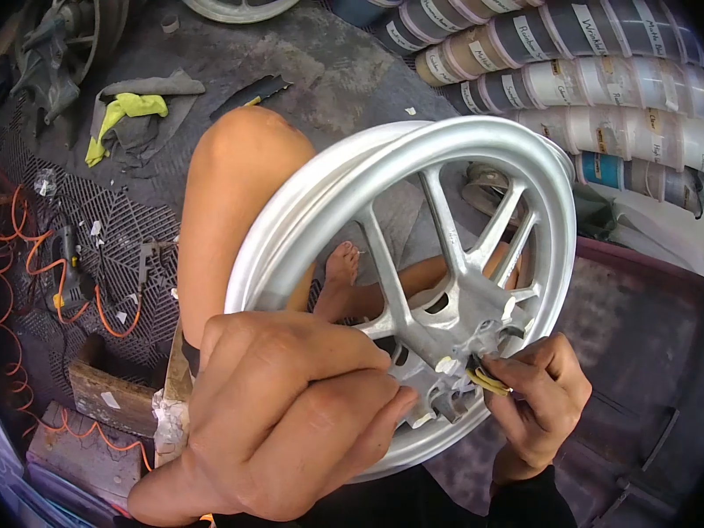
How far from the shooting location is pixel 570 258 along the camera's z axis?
24.2cm

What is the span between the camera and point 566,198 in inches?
7.66

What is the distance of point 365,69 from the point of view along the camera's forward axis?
621 millimetres

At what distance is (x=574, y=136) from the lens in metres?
0.52

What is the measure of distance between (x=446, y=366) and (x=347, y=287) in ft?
1.87

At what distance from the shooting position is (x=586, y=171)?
61.9 centimetres

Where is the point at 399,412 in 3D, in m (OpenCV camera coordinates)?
(0.018, 0.056, 0.090)

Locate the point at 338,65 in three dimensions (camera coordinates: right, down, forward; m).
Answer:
(-0.033, -0.541, 0.594)

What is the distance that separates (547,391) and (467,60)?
787 mm

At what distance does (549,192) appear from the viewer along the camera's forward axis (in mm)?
193

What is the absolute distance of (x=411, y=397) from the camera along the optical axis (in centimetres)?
9.3

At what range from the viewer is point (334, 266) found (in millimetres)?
704

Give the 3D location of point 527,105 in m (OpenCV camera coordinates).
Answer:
(0.515, -0.455, 0.560)

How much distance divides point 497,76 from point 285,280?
2.759 ft

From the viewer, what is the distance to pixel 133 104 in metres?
0.32

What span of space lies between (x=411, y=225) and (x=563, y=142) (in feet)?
1.86

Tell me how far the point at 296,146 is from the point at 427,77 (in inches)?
30.68

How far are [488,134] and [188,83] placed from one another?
0.64 m
